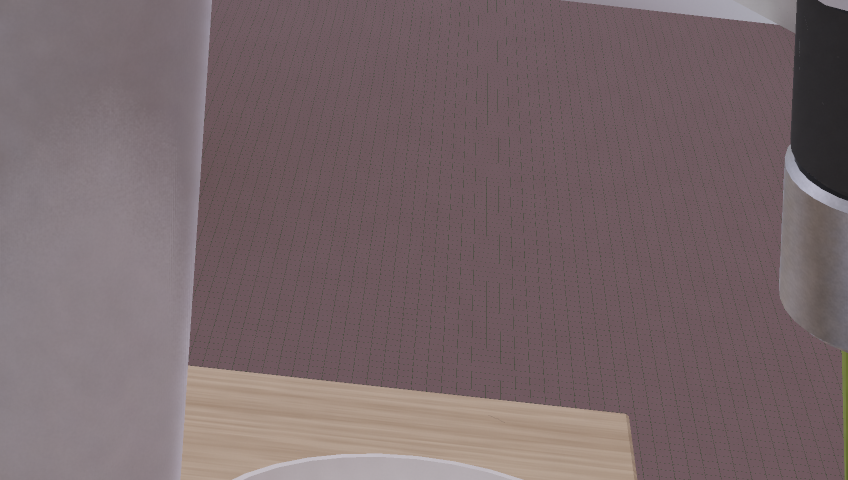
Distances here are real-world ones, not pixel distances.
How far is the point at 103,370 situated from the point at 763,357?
3073 millimetres

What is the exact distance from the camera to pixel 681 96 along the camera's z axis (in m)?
4.748

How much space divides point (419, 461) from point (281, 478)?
5.9 centimetres

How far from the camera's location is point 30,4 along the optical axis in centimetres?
42.4

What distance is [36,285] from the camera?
0.446 m

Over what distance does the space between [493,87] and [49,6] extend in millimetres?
4250

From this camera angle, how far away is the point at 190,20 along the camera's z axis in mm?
453

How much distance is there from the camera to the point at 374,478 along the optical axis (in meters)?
0.925

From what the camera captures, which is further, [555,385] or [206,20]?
[555,385]

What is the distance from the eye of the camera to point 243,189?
392.5 cm

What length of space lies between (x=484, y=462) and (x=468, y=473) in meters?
0.118

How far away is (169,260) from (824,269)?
23.3cm

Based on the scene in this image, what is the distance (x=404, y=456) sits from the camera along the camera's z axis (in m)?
0.928

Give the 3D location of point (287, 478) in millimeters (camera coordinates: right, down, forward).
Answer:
(-55, 96, 909)

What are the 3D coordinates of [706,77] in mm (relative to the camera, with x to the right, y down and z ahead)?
(612, -352, 4905)

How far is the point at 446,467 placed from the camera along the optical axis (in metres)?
0.927

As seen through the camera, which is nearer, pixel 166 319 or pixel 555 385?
pixel 166 319

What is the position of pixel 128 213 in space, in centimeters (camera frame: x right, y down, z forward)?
(-5.9, -0.5, 45.2)

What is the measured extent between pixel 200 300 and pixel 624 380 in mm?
654

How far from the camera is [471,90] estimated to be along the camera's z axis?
4.624 meters

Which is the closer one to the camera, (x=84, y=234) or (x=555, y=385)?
(x=84, y=234)
